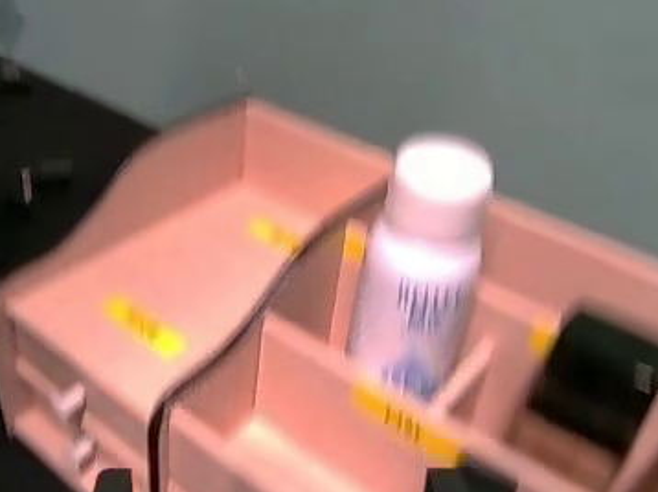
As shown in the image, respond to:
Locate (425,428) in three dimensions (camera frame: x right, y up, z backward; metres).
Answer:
(0.036, -0.069, -0.276)

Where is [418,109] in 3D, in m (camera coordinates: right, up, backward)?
(0.063, 0.099, -0.538)

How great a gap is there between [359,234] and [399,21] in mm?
234

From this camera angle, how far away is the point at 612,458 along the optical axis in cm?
26.7

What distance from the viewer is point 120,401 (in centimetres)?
29.5

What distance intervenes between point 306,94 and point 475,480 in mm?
415

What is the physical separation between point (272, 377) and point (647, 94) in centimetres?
28.7

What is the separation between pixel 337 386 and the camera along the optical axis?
0.975ft

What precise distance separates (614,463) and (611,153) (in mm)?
256

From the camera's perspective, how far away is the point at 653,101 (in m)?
0.45

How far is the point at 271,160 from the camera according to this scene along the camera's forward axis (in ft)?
1.40

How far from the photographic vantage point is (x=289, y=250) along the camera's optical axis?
397 millimetres

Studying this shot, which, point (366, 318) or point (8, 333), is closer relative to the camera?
point (366, 318)

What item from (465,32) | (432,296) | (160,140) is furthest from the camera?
(465,32)

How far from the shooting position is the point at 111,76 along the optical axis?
2.360ft

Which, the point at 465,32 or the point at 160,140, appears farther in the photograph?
the point at 465,32

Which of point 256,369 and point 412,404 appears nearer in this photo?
point 412,404

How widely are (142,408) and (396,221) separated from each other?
0.13 metres

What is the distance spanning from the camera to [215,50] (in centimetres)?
62.6

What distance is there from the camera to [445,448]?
274mm

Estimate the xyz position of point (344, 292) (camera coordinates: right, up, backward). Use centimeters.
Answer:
(0.7, -2.3, -35.9)

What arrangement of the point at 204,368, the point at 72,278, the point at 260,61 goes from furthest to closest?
the point at 260,61 → the point at 72,278 → the point at 204,368

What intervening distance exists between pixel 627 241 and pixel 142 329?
326 millimetres
